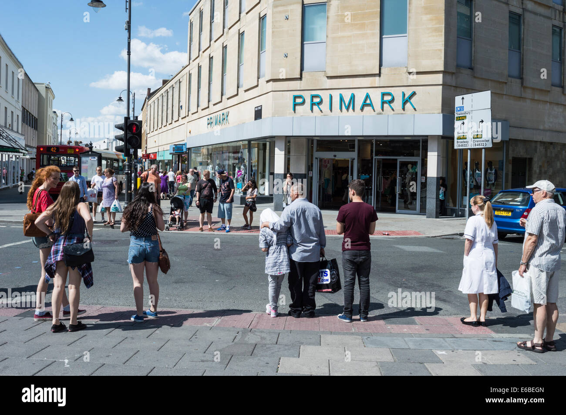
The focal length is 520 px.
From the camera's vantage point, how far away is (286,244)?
666 cm

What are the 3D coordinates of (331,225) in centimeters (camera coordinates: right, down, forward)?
(167, 62, 1783)

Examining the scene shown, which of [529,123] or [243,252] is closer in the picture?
[243,252]

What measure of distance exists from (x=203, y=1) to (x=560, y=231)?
34.3 meters

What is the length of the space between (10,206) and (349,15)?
16465 mm

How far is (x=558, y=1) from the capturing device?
976 inches

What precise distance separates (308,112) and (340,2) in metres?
4.62

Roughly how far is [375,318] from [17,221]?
13.6 meters

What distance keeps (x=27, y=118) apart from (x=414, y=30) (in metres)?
45.6

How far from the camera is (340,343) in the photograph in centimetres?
554

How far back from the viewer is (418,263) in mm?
10672

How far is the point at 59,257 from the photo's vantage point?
226 inches

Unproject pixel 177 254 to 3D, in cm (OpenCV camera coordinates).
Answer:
(-222, 99, 1098)

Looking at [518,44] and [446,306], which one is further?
[518,44]

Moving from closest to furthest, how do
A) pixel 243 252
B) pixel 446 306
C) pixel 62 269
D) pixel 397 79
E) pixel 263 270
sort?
1. pixel 62 269
2. pixel 446 306
3. pixel 263 270
4. pixel 243 252
5. pixel 397 79

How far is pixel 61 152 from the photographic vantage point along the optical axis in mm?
28031

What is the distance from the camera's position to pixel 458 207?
21.9 m

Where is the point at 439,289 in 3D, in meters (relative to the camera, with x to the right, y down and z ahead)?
(2.55, 1.33, 8.47)

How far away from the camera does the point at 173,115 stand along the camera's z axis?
44938mm

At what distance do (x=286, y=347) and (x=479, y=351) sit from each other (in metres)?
1.98
